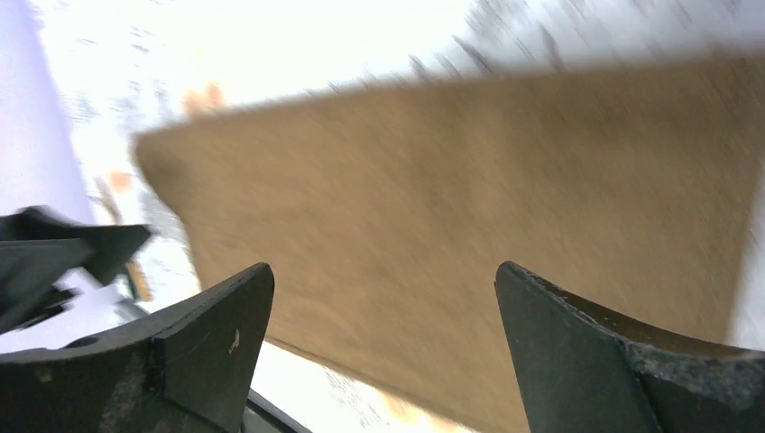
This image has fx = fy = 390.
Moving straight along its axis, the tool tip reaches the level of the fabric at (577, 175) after 5.3 centimetres.
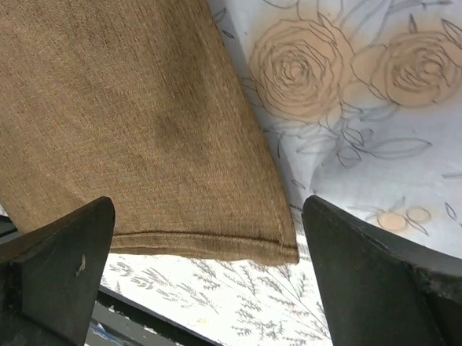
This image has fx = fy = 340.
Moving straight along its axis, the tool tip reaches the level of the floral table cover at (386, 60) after 2.0 centimetres.
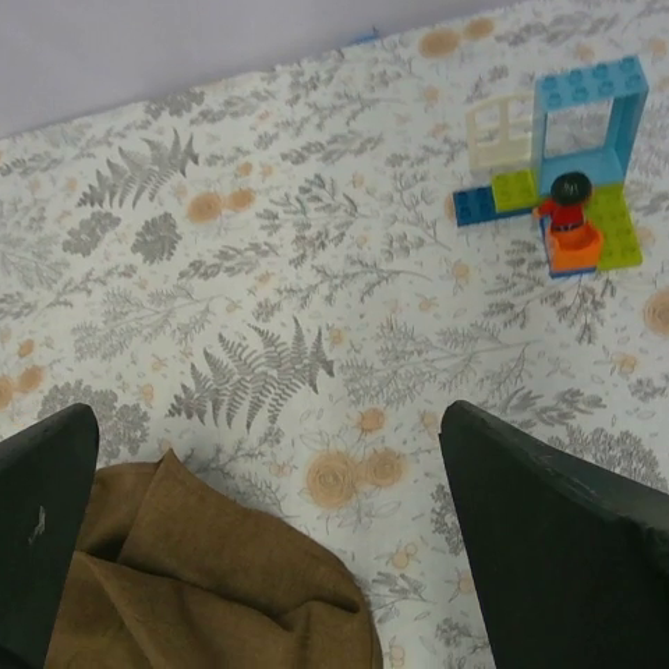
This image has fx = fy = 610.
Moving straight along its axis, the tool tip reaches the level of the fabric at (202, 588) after 6.3 centimetres.
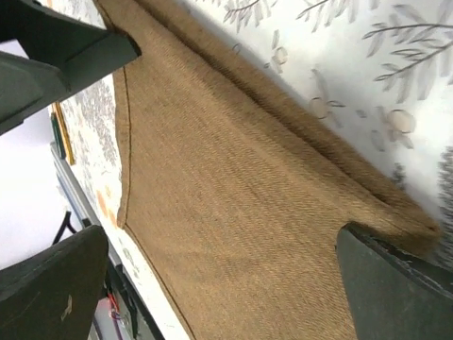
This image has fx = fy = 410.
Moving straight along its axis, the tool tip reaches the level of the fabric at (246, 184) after 4.4 centimetres.
